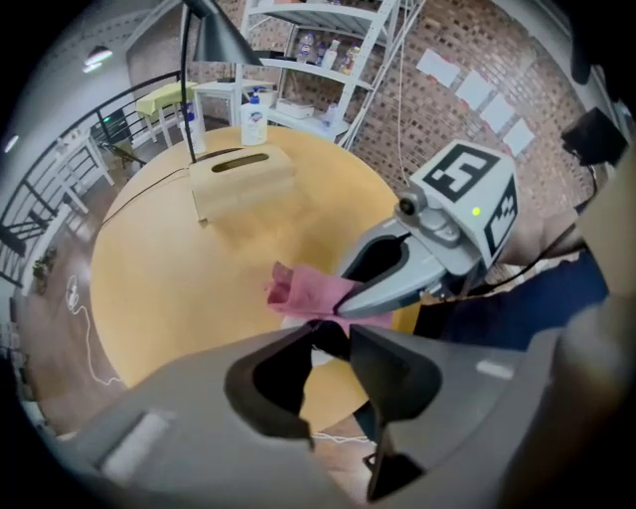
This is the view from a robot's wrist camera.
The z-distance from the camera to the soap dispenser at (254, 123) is 0.362 metres.
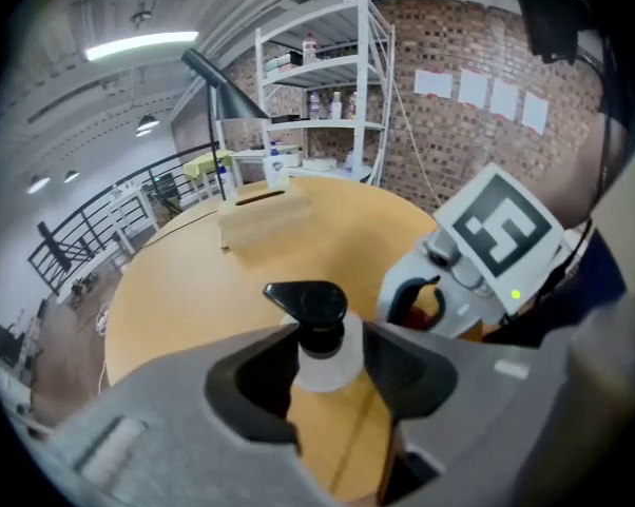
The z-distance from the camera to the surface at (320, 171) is 1.285 metres.
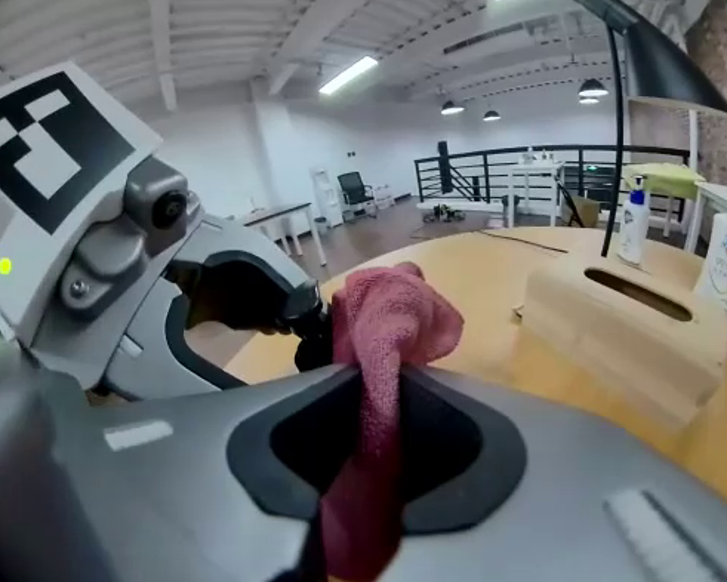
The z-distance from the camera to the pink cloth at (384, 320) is 0.109 metres.
